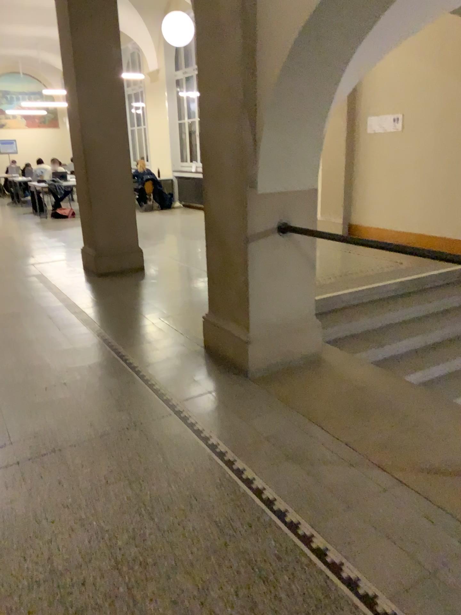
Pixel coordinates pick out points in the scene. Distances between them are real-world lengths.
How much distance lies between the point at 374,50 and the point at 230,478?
7.92 feet

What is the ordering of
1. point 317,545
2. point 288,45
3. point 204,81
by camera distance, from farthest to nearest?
point 204,81
point 288,45
point 317,545

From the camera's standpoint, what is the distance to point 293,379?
3.21 metres

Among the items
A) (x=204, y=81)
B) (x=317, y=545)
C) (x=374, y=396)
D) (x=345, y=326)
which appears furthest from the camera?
(x=345, y=326)

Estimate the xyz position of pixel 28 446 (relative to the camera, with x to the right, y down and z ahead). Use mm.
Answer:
(-1019, 742, 2586)

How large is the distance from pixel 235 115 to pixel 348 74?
67 cm

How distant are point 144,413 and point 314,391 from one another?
101 centimetres

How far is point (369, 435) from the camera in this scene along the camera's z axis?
256cm

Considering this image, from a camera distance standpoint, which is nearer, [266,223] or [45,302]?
[266,223]

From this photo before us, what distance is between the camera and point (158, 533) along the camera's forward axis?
6.41 feet

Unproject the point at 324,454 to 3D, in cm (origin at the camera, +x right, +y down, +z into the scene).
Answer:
(45, 73, 241)

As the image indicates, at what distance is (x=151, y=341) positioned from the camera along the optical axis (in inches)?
154

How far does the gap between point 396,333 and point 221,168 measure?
2587 mm

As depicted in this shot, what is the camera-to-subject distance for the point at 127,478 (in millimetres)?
2295

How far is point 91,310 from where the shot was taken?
4.64 meters

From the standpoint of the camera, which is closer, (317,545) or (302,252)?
(317,545)

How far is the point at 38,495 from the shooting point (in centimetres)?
221

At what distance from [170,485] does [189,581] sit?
1.71ft

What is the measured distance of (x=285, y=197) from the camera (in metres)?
3.10

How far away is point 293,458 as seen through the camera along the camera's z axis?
2.38 metres

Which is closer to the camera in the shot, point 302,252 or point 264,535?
point 264,535

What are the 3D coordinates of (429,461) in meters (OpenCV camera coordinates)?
(0.92, 0.74, 2.33)

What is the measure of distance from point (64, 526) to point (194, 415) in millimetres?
953
